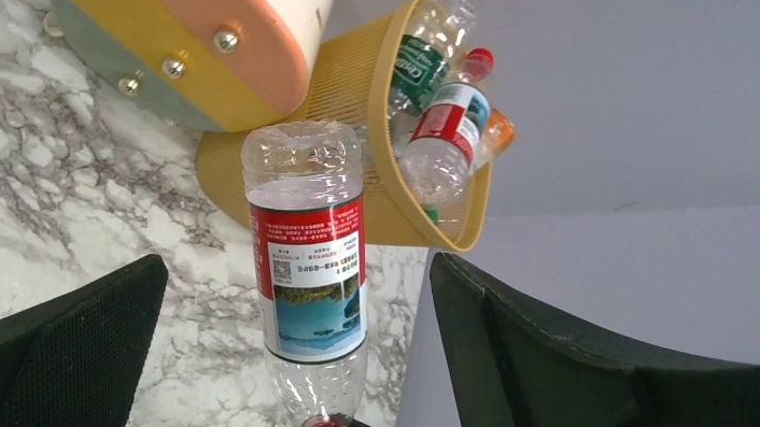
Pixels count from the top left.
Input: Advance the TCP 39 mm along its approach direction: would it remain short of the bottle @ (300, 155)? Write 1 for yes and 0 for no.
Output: 1
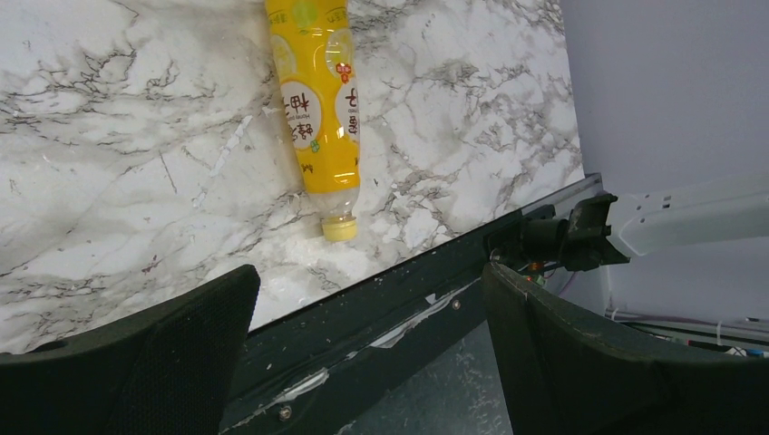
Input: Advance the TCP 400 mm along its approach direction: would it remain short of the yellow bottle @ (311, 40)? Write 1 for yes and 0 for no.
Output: 0
